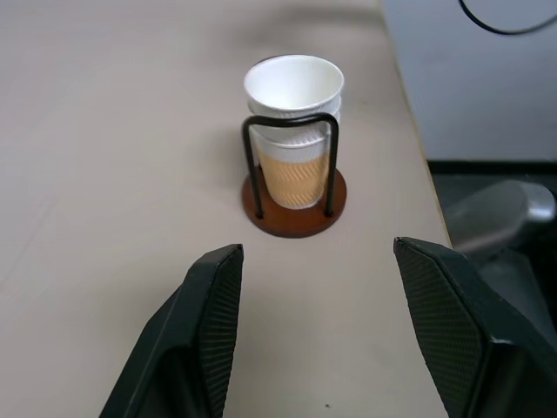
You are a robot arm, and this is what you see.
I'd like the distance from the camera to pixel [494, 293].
about 2.6 inches

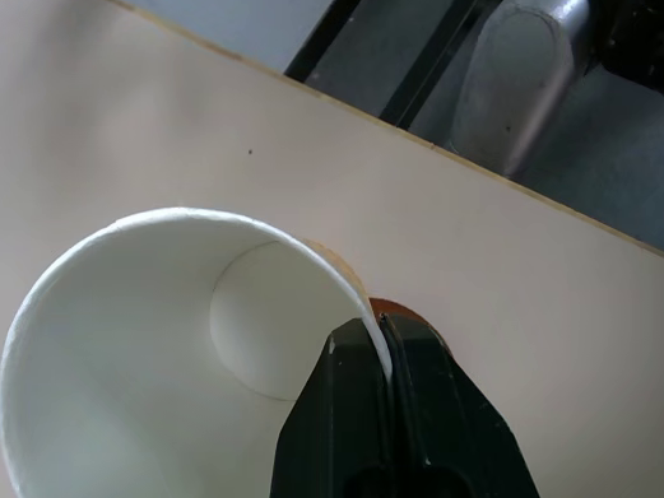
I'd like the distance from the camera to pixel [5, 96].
about 16.2 inches

